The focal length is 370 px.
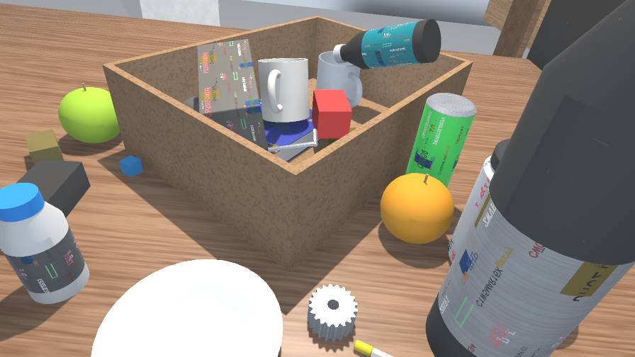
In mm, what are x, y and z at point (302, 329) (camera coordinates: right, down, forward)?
(-13, 129, 317)

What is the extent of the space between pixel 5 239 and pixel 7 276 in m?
0.090

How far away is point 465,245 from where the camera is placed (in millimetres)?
261

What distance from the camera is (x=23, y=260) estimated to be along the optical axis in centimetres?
28.1

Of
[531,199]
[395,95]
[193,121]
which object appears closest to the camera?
[531,199]

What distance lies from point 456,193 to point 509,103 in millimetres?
364

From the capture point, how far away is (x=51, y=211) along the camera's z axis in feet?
0.951

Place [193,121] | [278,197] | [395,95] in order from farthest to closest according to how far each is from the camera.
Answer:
1. [395,95]
2. [193,121]
3. [278,197]

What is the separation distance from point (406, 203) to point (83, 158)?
1.352ft

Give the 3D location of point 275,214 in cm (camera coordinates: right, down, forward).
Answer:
(-3.8, 3.2, 33.4)

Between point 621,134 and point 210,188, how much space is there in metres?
0.338

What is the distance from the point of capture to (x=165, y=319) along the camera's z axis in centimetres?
30.9

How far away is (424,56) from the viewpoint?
19.67 inches

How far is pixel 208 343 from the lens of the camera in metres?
0.296

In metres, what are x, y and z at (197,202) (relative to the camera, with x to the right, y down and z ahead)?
(-0.139, 0.027, 0.428)

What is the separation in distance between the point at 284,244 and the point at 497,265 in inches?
7.28

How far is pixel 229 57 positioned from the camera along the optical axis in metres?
0.427

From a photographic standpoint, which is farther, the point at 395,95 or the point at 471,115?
the point at 395,95

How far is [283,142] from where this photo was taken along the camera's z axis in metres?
0.496

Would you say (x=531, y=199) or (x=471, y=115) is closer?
(x=531, y=199)

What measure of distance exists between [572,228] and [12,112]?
2.304ft

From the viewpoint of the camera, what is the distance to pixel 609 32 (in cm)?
16.5

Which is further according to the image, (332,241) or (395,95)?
(395,95)
